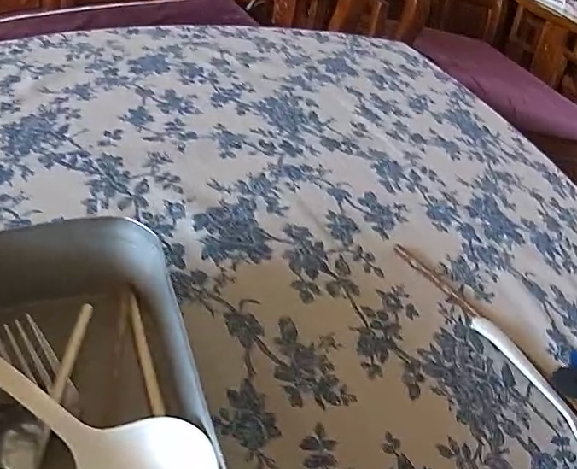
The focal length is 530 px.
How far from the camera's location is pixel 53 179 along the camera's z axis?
357mm

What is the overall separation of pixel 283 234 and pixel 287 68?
0.320 m

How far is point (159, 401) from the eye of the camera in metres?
0.226

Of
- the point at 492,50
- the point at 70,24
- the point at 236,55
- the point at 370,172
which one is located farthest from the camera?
the point at 492,50

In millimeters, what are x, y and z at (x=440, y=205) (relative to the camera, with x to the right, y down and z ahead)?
(126, -28, 424)

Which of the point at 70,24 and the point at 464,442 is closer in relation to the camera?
the point at 464,442

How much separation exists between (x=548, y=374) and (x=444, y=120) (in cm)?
35.4

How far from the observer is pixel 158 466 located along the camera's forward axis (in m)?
0.170

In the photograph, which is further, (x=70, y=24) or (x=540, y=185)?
(x=70, y=24)

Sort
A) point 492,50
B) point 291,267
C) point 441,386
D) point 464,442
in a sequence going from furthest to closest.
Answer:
point 492,50 → point 291,267 → point 441,386 → point 464,442

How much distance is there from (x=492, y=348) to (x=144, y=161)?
0.913ft

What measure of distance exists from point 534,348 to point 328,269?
14.8 centimetres

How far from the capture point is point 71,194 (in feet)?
1.132

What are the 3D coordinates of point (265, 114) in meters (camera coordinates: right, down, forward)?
(-0.019, -0.114, 0.488)

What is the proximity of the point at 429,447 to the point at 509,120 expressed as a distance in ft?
3.151

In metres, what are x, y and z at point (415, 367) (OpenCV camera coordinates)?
(0.072, 0.071, 0.282)

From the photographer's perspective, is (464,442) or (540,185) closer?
(464,442)

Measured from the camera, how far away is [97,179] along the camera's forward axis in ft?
1.192

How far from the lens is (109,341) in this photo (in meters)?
0.251

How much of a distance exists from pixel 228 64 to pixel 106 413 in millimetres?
460

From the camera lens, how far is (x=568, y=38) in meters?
1.273

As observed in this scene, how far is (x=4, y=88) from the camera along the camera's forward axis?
0.475 m

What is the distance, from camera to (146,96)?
486mm
